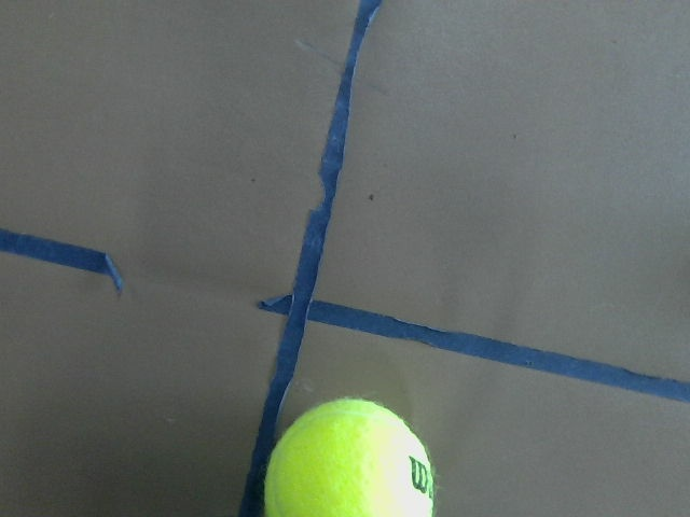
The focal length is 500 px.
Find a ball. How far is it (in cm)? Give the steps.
Pixel: (348, 460)
Opposite edges: (271, 457), (427, 457)
Apparent size = 427 − 271 = 156 px
Actual size ≈ 6.1 cm
Distance = focal length × actual size / apparent size = 500 × 6.1 / 156 = 19.6 cm
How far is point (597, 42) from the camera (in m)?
0.236
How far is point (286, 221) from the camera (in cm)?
23.2
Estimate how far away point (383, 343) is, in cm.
23.6
